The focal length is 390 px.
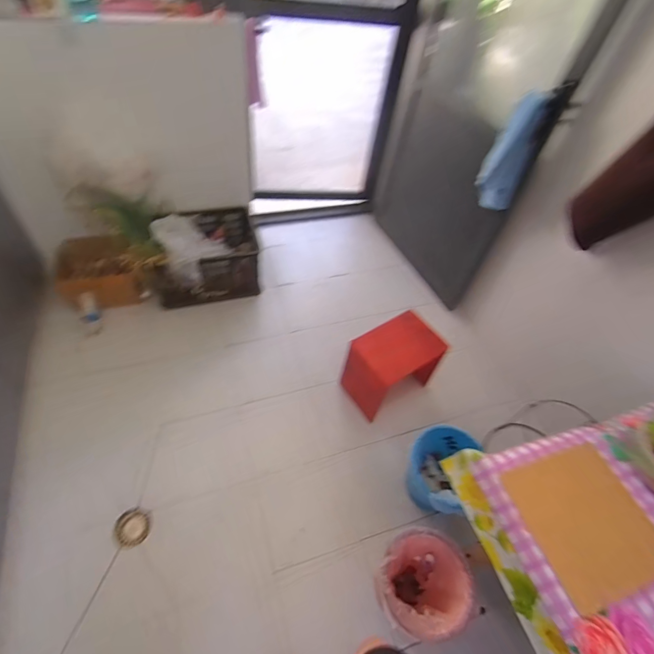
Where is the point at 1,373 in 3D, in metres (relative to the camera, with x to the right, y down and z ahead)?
(-1.170, 0.167, 1.356)

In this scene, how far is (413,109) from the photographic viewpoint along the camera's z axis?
1867 mm

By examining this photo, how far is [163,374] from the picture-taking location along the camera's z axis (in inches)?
66.91

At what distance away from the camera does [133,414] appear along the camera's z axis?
1571 mm

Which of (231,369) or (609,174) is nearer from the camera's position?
(609,174)

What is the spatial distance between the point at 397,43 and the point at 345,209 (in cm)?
101.8

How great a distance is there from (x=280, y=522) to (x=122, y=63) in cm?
180.2

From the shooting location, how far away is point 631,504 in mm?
979

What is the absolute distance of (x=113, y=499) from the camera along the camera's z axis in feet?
4.368

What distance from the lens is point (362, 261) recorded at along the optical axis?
2148 millimetres

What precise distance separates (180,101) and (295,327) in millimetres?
1129

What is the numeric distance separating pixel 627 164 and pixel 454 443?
99.4 cm

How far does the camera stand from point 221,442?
1.659 metres

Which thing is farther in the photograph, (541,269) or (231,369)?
(231,369)

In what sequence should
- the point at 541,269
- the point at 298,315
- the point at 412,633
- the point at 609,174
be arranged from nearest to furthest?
the point at 412,633 → the point at 609,174 → the point at 541,269 → the point at 298,315

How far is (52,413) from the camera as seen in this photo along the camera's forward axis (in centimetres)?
142.5

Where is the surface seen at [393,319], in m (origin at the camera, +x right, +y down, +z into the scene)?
(0.264, -0.031, 1.546)

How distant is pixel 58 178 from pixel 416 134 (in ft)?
5.275

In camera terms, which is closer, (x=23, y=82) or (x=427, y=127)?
(x=23, y=82)

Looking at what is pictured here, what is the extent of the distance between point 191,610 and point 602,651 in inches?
41.37

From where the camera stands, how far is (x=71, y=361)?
1.562 meters

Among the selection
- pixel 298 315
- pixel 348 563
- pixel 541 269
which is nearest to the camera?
pixel 348 563

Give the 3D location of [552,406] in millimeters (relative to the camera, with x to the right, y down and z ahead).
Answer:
(882, 310, 1543)
